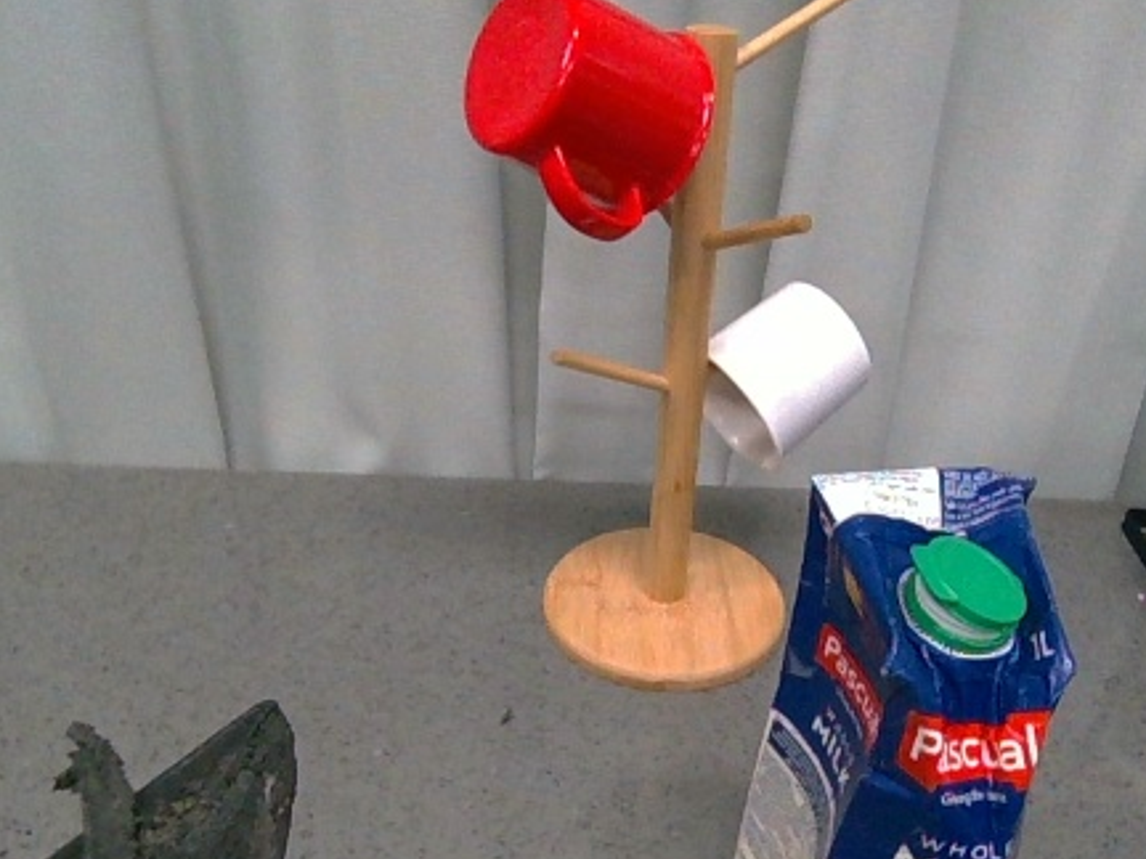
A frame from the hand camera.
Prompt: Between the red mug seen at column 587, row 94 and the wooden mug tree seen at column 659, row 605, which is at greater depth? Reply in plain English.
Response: The wooden mug tree is the more distant one.

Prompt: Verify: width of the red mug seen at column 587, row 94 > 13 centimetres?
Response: nope

